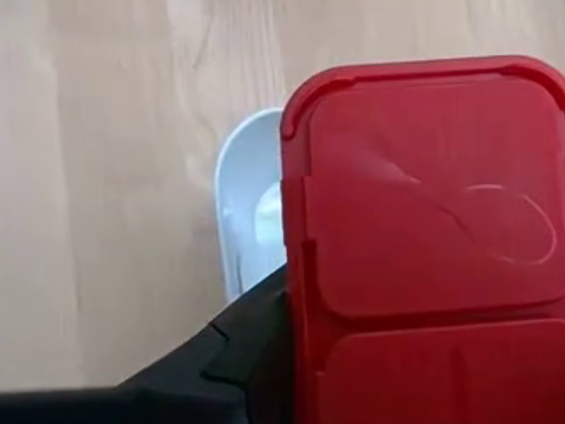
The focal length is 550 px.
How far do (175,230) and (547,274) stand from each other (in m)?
0.186

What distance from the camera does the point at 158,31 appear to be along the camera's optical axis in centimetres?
24.7

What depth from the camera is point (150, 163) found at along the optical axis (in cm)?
24.1

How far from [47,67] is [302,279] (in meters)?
0.207

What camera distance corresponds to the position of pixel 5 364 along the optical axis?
0.759ft

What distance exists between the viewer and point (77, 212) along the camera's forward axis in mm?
238

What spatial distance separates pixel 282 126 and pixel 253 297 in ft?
0.088

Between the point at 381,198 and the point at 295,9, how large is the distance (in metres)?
0.198

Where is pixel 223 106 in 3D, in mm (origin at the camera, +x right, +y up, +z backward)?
(-25, 46, -244)

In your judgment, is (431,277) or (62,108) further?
(62,108)

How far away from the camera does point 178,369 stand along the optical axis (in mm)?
66

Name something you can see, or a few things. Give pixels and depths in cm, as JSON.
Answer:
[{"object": "red tin", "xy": [435, 275], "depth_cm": 7.3}]

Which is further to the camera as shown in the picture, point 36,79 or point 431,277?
point 36,79

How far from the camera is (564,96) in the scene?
2.83 inches

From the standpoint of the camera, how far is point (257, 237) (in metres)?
0.235

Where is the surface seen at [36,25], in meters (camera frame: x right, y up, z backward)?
(-0.102, 0.079, -0.246)

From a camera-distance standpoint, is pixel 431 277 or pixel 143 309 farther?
pixel 143 309

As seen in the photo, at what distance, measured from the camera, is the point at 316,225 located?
0.250 feet
